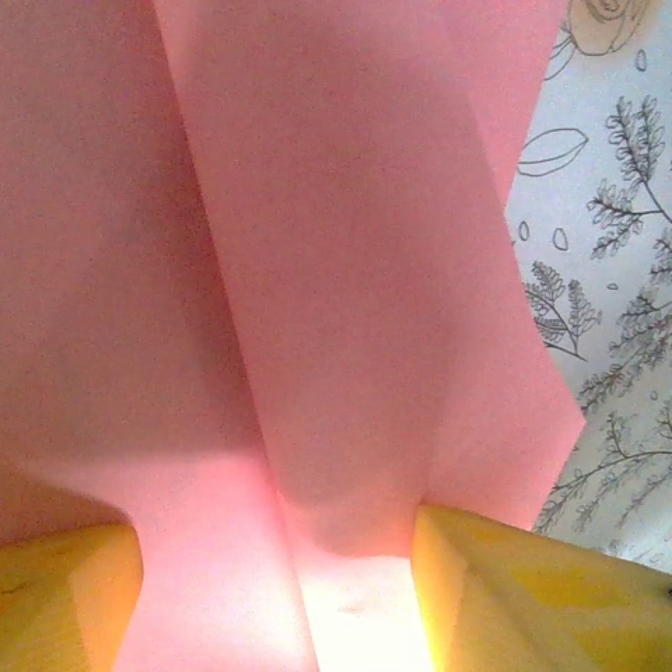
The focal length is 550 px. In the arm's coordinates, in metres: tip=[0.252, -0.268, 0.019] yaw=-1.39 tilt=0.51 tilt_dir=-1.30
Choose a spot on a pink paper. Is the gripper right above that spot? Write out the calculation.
Pink paper: pixel (72, 392)
Spot straight below the gripper: (249, 515)
Error right in the image ≈ -0.026 m
Error up in the image ≈ 0.032 m
Image right, in the arm's axes = (cos(yaw), sin(yaw)) = (cos(-1.39), sin(-1.39)) = (0.180, -0.984)
Image up, in the arm's axes = (-sin(yaw), cos(yaw)) = (0.984, 0.180)
Move = error right · image right + error up · image up = -0.026 · (0.180, -0.984) + 0.032 · (0.984, 0.180) = (0.027, 0.031) m
Target = tip + move = (0.252, -0.268) + (0.027, 0.031) = (0.279, -0.237) m
Distance to move = √(0.027² + 0.031²) = 0.041 m
Lined up (within 0.02 m)? 0.041 ≥ 0.02, so no
